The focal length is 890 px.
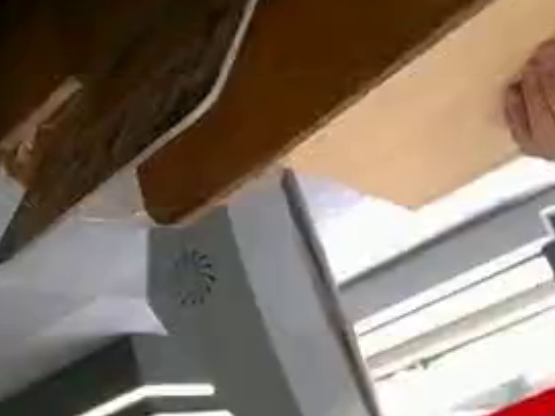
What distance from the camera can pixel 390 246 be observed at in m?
3.442

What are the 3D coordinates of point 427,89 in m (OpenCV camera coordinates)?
(0.082, -0.066, 0.519)

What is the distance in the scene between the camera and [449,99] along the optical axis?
0.543m

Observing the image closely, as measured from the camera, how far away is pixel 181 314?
1414 millimetres

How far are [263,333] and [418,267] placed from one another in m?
2.341

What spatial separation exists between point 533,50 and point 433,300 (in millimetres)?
3249

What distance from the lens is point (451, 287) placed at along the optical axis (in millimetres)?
3586

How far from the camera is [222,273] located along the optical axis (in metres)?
1.384

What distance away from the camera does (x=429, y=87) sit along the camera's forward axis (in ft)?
1.703

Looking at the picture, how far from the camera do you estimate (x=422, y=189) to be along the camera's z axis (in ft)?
2.157

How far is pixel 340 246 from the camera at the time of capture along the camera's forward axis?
3250 mm

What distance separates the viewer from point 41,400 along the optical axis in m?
3.489

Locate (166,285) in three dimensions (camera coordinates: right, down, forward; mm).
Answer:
(-183, 128, 1437)

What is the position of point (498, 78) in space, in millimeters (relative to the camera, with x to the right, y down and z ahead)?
(126, -74, 540)
